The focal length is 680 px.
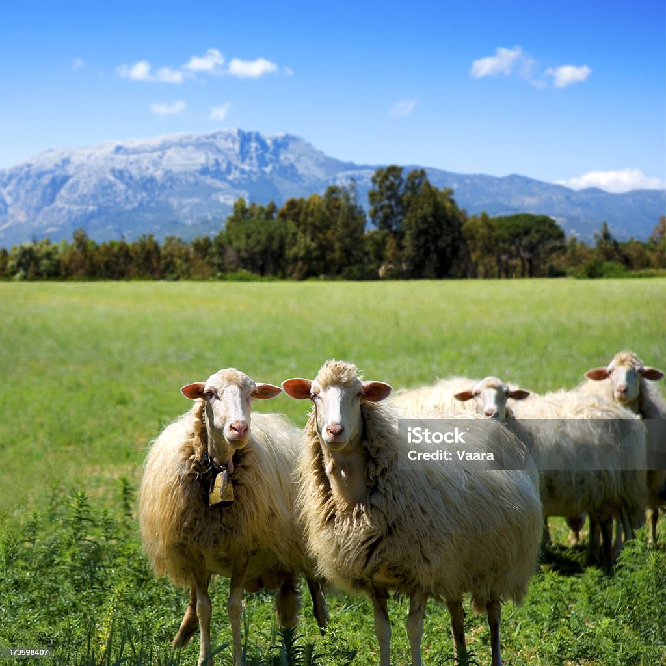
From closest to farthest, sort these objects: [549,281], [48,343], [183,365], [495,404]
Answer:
1. [495,404]
2. [183,365]
3. [48,343]
4. [549,281]

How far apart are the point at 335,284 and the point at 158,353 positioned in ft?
122

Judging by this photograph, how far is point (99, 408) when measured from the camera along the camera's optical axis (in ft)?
57.5

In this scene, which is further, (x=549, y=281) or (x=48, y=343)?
(x=549, y=281)

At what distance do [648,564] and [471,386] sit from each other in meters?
3.20

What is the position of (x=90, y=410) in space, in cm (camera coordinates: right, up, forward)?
(-617, -198, 1722)

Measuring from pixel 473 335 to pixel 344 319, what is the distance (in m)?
8.73

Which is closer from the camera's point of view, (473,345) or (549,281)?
(473,345)

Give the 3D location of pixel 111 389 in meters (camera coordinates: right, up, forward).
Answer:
(-6.45, -1.66, 19.67)

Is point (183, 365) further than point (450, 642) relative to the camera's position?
Yes

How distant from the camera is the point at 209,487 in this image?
5.48 m

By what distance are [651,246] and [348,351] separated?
4140 cm

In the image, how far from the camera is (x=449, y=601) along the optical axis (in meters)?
5.17

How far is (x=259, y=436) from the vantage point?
19.9 ft

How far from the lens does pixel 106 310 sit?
1622 inches

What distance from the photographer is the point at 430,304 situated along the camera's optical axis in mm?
42156

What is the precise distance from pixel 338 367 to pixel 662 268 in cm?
4531

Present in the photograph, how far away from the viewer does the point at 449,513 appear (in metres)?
4.79

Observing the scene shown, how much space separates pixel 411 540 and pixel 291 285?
58.1 meters

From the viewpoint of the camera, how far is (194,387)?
17.9 feet

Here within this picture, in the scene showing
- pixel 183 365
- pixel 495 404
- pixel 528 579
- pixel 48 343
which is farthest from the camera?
pixel 48 343

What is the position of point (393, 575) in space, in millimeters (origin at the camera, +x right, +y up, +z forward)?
(416, -1663, 4625)

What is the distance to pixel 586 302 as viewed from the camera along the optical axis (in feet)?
119
